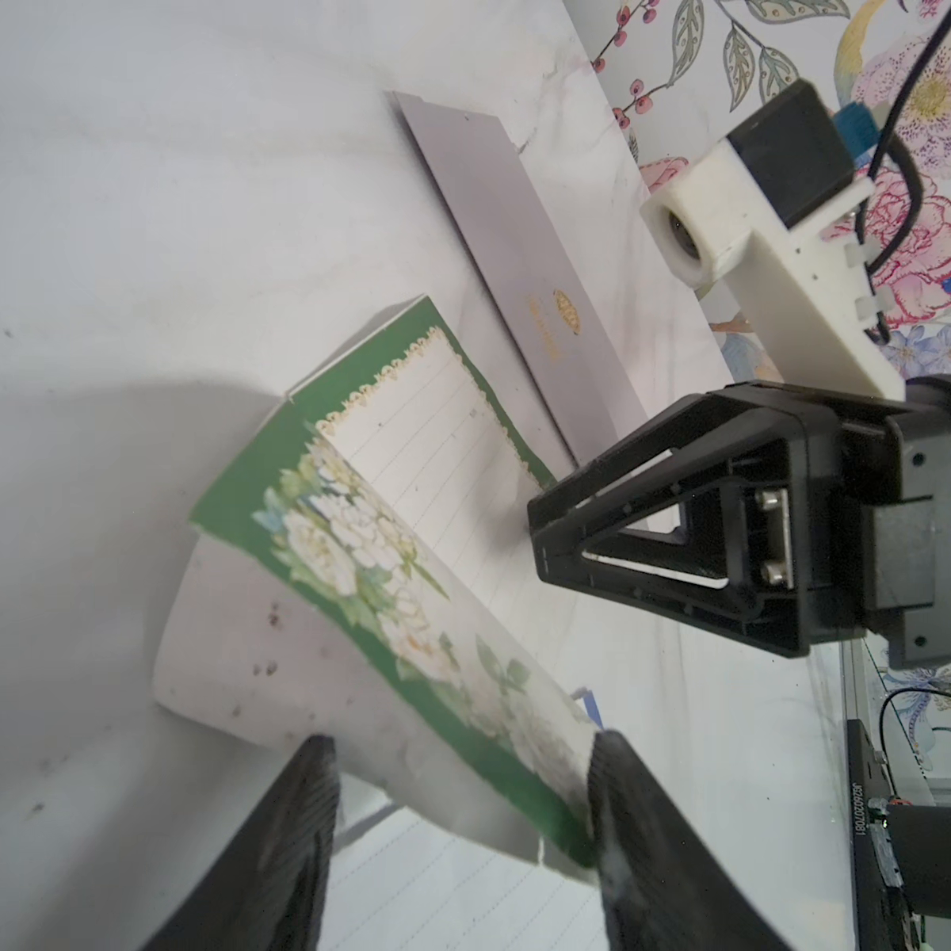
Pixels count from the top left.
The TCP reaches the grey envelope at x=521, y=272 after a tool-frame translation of 2.7 cm right, 4.8 cm up and 21.6 cm forward.
